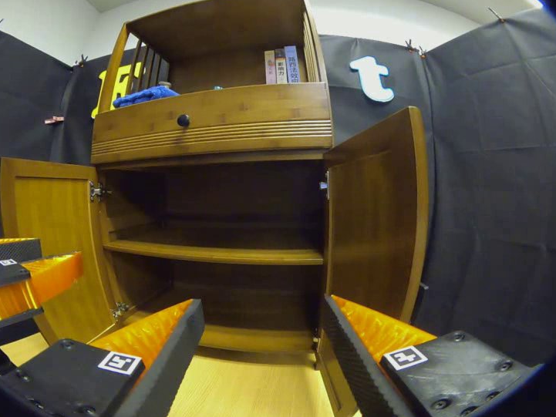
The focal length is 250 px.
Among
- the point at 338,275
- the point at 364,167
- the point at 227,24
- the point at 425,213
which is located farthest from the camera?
the point at 227,24

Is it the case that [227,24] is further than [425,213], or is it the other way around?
[227,24]

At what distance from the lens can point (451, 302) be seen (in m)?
0.856

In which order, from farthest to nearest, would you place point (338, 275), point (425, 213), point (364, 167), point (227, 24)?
point (227, 24)
point (338, 275)
point (364, 167)
point (425, 213)

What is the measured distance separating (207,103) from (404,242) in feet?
1.413

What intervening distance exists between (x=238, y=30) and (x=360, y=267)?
0.851 m

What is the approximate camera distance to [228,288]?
87.0cm

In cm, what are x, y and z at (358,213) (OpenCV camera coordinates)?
(9.9, 0.9, 29.2)

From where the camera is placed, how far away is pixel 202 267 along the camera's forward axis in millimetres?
868

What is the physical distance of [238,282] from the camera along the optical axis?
86.7 cm

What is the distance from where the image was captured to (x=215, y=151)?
1.420ft

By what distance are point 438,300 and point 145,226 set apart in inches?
51.54

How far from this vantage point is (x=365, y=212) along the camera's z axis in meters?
0.268

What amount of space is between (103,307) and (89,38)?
1.772m

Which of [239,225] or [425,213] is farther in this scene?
[239,225]

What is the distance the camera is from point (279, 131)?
0.422 metres

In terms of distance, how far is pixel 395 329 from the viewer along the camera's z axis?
95 mm

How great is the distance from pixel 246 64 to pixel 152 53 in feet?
1.211

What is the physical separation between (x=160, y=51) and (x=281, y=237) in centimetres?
87.6

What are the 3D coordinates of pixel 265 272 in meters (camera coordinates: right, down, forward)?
(-0.041, 0.262, 0.860)

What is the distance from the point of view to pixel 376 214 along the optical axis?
236mm

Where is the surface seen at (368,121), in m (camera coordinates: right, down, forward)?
(0.409, -0.425, 0.973)

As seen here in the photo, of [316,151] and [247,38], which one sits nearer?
[316,151]
